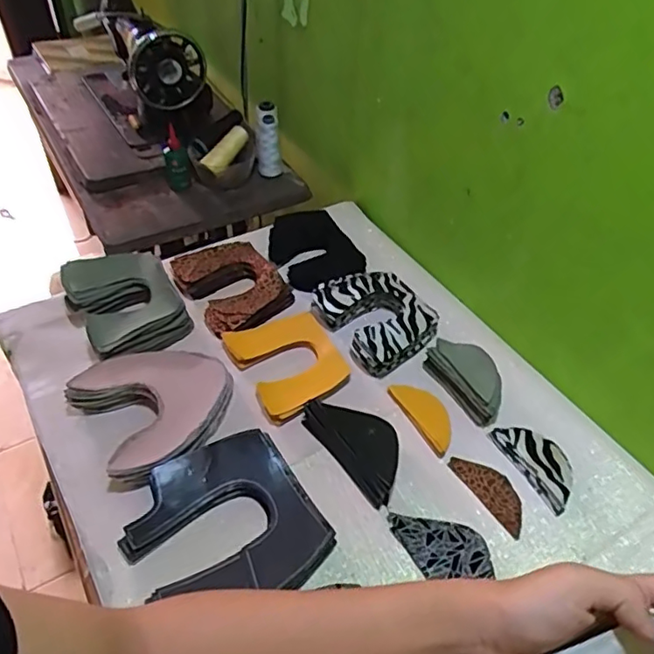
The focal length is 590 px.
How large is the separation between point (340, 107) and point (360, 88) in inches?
4.12

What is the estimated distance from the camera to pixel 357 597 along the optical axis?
0.336 m

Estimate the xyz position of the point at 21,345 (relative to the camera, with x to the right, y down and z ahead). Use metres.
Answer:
(-0.425, 0.026, 0.815)

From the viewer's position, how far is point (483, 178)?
0.788 metres

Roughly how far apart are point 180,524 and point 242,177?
0.699 metres

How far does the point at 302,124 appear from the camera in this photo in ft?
3.870

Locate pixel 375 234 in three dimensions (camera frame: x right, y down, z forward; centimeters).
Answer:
(8.6, -16.4, 103.9)

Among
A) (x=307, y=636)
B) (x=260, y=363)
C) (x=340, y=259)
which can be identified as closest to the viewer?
(x=307, y=636)

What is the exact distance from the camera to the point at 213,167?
1.097 meters

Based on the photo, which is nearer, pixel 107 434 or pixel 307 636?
pixel 307 636

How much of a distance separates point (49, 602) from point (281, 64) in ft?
3.598

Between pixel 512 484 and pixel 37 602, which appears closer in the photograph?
pixel 37 602

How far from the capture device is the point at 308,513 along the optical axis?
613mm

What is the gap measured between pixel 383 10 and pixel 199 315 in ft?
1.721

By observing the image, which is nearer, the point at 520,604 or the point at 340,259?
the point at 520,604

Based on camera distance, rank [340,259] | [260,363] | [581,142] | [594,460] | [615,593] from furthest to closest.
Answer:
[340,259] → [260,363] → [594,460] → [581,142] → [615,593]

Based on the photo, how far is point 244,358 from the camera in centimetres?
77.6

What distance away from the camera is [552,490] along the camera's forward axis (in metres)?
0.662

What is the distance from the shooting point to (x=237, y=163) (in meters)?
1.103

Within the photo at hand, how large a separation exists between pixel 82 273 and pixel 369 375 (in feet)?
1.387

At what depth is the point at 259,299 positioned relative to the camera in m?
0.859

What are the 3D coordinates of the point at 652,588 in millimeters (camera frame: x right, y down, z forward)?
(177, 142, 318)

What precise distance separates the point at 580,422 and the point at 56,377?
0.684 metres
